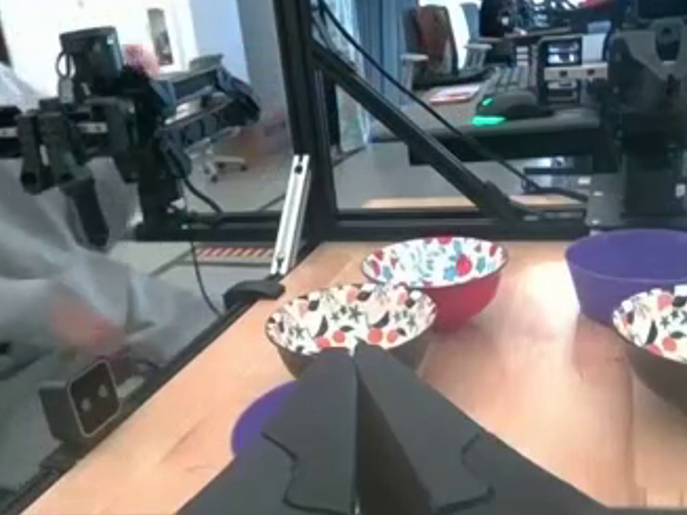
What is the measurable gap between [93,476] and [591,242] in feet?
1.423

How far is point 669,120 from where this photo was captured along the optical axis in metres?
0.665

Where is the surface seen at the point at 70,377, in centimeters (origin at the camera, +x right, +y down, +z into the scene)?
(-18.3, 8.0, 44.2)

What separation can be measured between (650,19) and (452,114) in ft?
2.116

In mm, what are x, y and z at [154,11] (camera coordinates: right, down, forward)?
(-1251, -1618, 4401)

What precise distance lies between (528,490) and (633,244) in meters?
0.580

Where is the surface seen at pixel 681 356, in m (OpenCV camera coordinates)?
(0.214, 0.063, 0.450)

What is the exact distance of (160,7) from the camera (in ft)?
14.517

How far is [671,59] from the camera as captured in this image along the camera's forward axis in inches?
20.60

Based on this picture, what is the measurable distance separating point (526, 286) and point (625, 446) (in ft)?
0.805

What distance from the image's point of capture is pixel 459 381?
19.22 inches

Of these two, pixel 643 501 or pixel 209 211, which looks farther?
pixel 209 211

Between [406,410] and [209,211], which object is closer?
[406,410]

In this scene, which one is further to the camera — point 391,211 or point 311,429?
point 391,211

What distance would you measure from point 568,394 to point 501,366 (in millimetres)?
55

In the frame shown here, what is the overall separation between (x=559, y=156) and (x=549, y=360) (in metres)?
0.626

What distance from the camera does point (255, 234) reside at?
88.2cm

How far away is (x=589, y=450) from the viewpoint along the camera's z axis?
401 mm

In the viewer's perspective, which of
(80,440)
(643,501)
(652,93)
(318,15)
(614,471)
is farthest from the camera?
(318,15)

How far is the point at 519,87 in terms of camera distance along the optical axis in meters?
1.200

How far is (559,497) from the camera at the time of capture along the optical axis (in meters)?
0.063

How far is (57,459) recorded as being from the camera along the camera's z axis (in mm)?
439

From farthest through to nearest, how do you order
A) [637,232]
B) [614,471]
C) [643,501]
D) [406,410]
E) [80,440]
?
[637,232]
[80,440]
[614,471]
[643,501]
[406,410]
